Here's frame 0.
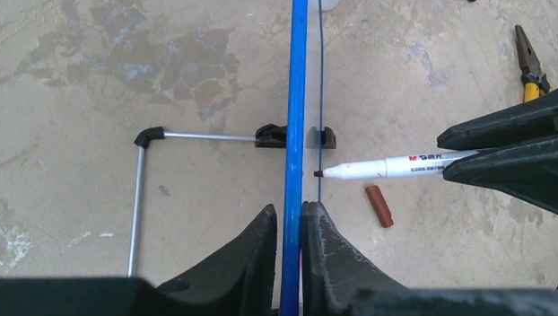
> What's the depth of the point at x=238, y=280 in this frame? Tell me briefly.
Close to 3.0 inches.
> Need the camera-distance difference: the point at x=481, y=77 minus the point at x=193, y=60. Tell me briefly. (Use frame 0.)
It's 2.6 inches farther away.
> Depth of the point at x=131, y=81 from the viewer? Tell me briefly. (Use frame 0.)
About 13.5 inches from the camera.
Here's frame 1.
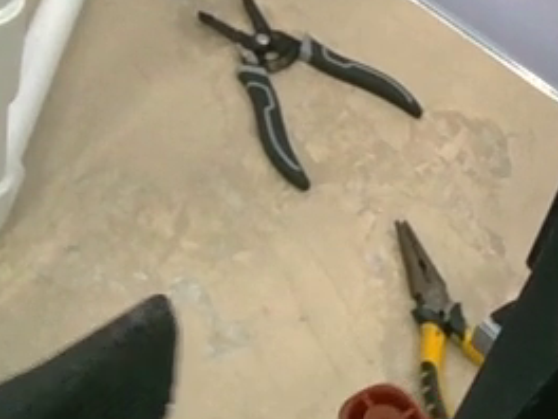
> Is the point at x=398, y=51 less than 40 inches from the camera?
Yes
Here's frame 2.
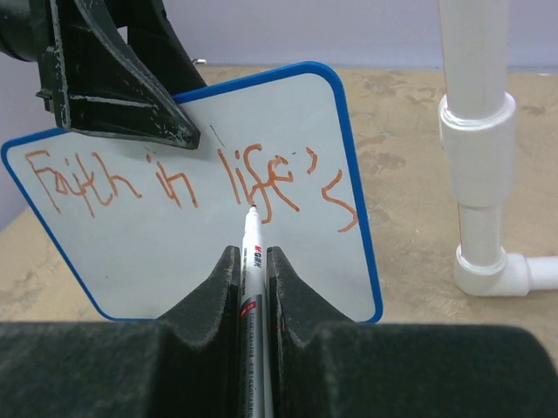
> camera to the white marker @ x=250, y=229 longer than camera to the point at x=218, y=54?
No
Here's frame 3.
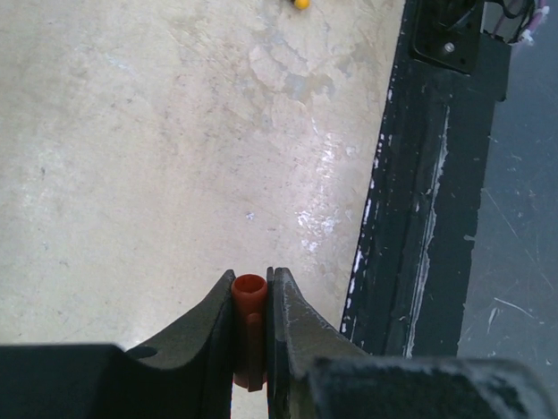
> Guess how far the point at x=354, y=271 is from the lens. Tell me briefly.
About 13.0 inches from the camera.
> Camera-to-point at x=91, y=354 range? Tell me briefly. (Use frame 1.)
4.5 inches, roughly.
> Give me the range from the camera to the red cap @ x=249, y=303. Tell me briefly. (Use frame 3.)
The red cap @ x=249, y=303 sits about 4.4 inches away.
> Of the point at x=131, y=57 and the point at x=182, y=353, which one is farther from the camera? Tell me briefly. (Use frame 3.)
The point at x=131, y=57.
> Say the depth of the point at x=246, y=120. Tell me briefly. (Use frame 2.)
Around 9.8 inches.
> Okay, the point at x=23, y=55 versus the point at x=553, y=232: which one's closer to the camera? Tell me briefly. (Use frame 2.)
Pretty sure it's the point at x=23, y=55.
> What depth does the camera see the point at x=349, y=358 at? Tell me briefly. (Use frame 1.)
The camera is 21.5 inches from the point at x=349, y=358.
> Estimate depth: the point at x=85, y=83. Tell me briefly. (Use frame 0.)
I'd say 13.2 inches.
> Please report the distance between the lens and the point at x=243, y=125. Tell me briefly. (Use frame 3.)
Somewhere near 12.8 inches.
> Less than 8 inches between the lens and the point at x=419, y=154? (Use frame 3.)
No
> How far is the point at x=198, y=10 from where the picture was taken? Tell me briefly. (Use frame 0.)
About 14.4 inches from the camera.
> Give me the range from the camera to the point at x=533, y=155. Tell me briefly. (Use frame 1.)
26.9 inches.
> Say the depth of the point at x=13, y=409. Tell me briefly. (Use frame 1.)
Somewhere near 3.9 inches.
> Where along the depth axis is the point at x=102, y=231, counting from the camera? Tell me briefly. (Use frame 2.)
Its depth is about 13.0 inches.
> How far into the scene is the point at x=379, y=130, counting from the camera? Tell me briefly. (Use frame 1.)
Maybe 25.9 inches.
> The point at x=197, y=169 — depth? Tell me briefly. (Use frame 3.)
I'd estimate 12.2 inches.
